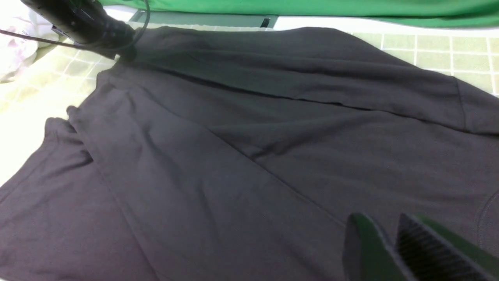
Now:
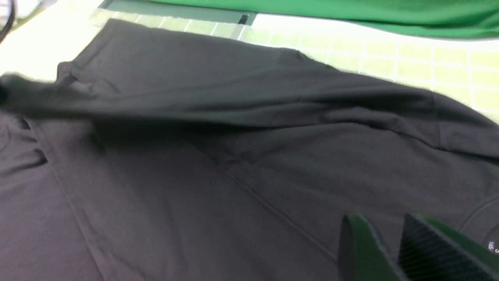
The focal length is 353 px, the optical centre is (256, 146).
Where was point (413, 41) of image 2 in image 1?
[432, 32]
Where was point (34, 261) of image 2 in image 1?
[86, 248]
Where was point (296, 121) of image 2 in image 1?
[319, 114]
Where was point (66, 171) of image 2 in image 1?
[110, 168]
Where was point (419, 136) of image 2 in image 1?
[441, 122]
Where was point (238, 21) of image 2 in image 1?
[260, 24]
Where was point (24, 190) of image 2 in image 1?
[73, 186]
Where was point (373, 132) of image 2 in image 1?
[395, 120]
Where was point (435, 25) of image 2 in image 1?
[452, 15]
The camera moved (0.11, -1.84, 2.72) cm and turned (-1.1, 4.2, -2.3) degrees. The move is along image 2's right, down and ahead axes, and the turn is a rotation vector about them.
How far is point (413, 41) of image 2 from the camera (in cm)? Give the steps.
Match in image 1: (432, 32)
Lens distortion: small
Corrected for the turn = (432, 32) rotated by (1.1, -4.2, 2.3) degrees = (406, 35)
Shift in x = 406 - 413 = -7 px, too small to triangulate
Estimated depth ~ 54.2 cm
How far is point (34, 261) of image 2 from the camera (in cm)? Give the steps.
Match in image 1: (86, 248)
Lens distortion: small
Corrected for the turn = (86, 248) rotated by (1.1, -4.2, 2.3) degrees = (50, 237)
Shift in y = 237 - 261 = -24 px
Pixels from centre = 237 - 146 = 91 px
Depth = (focal length * move down - pixels from centre * move ahead) / shift = (353 * (-1.84) - 91 * 2.72) / (-24) = (-649.52 - 247.52) / (-24) = -897.04 / (-24) = 37.4 cm
